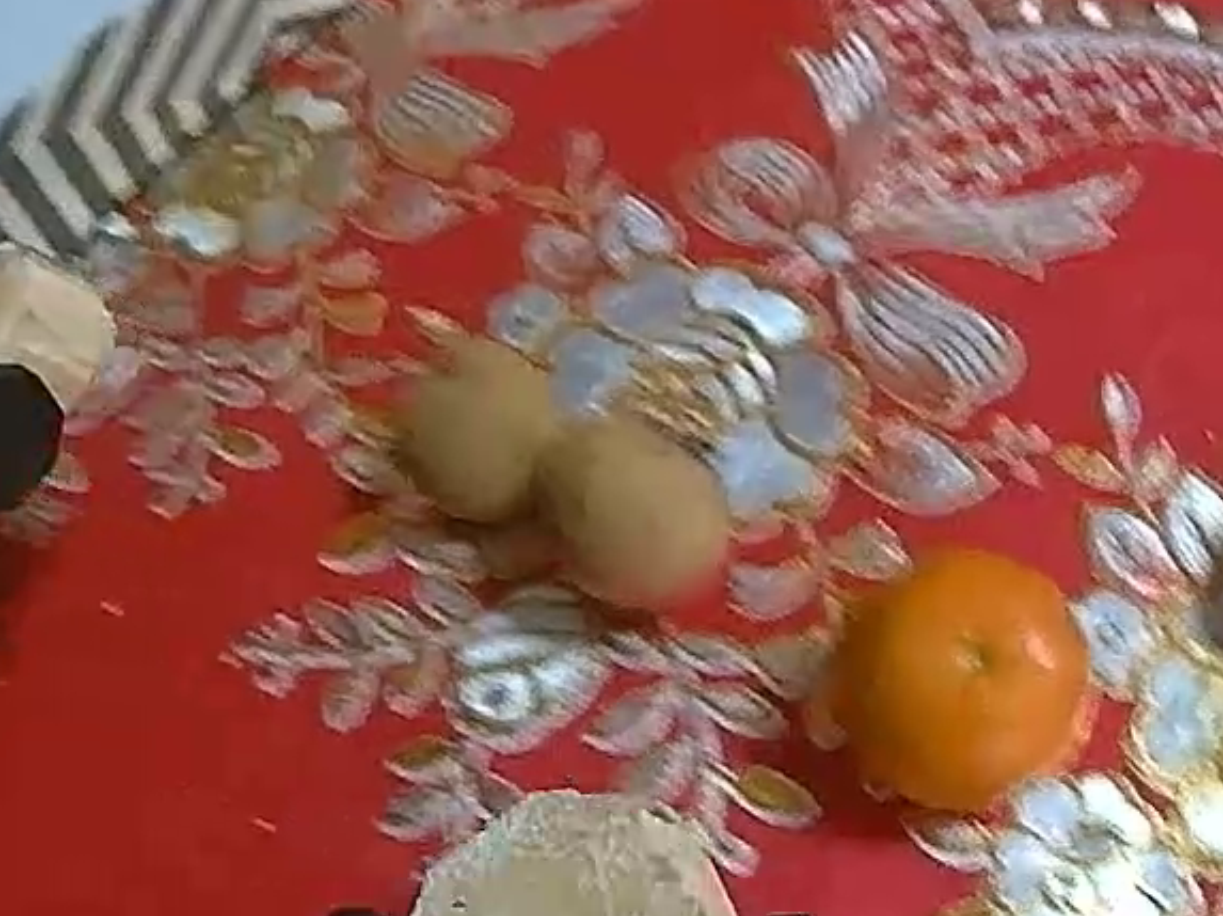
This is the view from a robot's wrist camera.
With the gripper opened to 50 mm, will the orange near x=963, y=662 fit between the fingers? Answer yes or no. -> Yes
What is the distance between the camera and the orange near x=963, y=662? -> 14.9 cm
